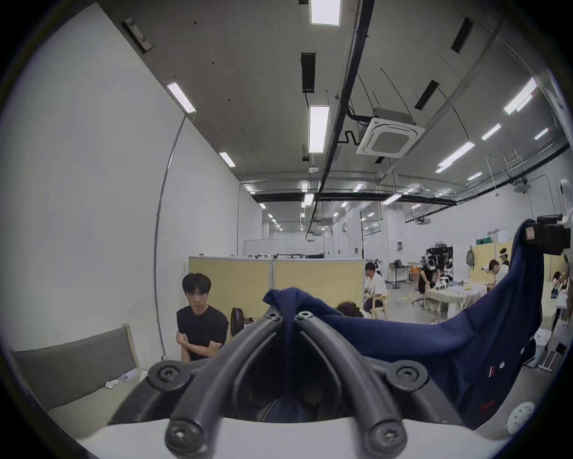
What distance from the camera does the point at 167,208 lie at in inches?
59.46

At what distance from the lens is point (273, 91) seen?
3.422 m

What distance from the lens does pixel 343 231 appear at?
6847 mm

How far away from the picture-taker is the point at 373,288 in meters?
2.779

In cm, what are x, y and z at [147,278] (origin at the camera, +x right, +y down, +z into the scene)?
(-125.5, 44.5, 117.9)

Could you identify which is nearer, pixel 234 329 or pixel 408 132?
pixel 234 329

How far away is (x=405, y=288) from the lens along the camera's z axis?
201.33 inches

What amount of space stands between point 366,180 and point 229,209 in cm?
570.5

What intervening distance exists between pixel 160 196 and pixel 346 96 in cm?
275.3

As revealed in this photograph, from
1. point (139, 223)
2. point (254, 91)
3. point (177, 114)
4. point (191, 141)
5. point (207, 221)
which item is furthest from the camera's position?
point (254, 91)

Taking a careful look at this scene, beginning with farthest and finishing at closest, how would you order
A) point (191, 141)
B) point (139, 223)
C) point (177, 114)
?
point (191, 141), point (177, 114), point (139, 223)

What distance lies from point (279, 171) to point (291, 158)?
0.915 metres

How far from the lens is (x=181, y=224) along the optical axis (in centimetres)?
176.3

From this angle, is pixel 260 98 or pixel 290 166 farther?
pixel 290 166

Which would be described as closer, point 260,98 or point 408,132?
point 408,132

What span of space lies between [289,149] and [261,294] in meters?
5.493

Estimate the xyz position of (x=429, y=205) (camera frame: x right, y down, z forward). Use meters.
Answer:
(7.188, -1.203, 6.612)

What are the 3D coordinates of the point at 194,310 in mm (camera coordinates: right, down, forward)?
(-660, 585, 1030)

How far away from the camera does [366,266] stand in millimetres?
2974

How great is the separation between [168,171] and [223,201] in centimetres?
149.8

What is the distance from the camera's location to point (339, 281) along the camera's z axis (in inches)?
67.22

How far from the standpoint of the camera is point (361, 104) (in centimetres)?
342.3

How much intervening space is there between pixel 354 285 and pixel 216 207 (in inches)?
91.93
